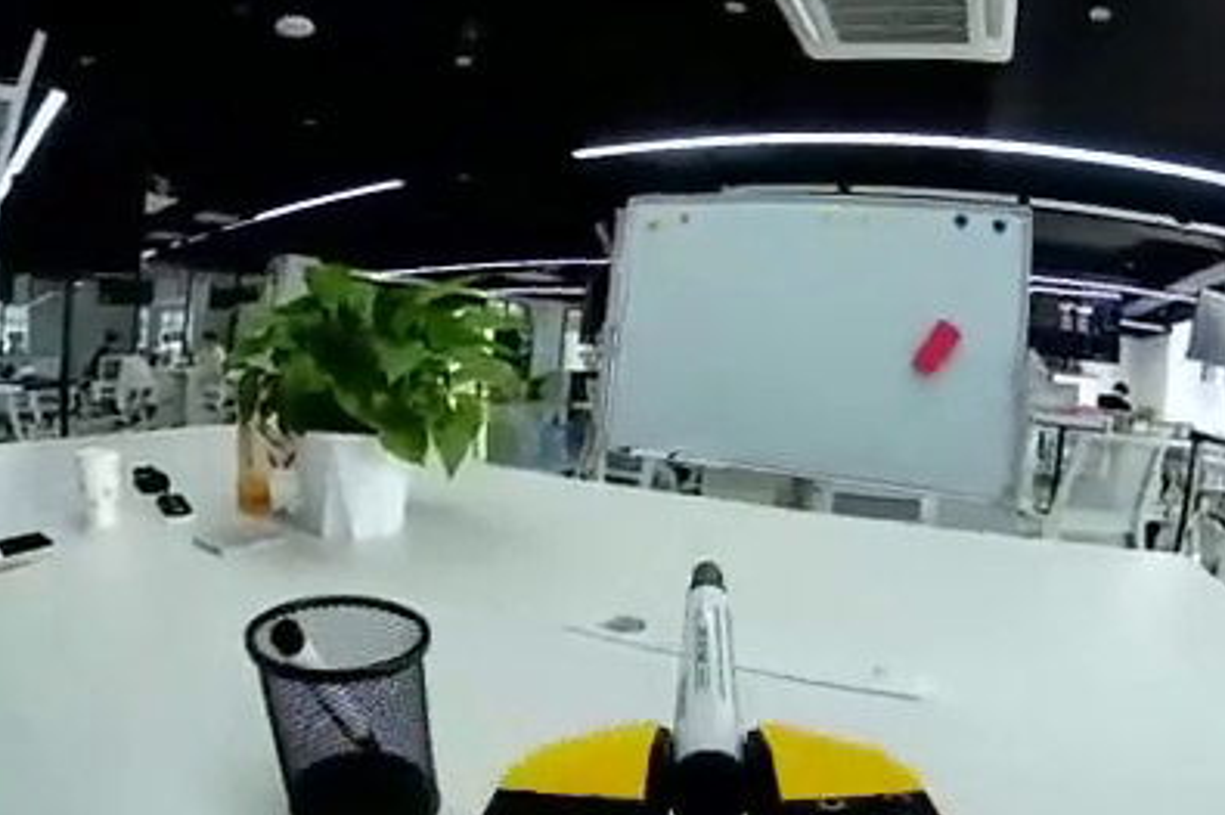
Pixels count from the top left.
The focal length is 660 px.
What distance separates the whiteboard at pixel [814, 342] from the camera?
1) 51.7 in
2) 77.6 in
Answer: 1
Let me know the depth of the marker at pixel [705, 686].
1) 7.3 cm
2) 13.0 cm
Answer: 2
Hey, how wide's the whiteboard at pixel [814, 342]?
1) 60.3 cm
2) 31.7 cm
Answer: 1
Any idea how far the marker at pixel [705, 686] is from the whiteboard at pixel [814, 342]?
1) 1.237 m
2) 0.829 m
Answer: 1
